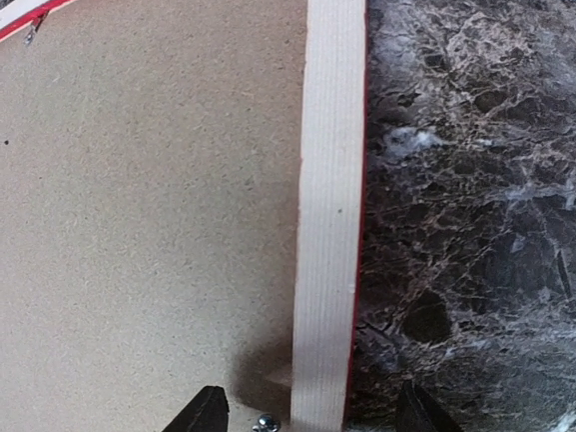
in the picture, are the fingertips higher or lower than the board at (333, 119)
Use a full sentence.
The fingertips are lower in the picture.

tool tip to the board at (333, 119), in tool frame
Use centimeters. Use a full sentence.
To bring the fingertips to the board at (333, 119), the gripper must move 0.6 centimeters to the right, 7.5 centimeters up and 3.5 centimeters forward.

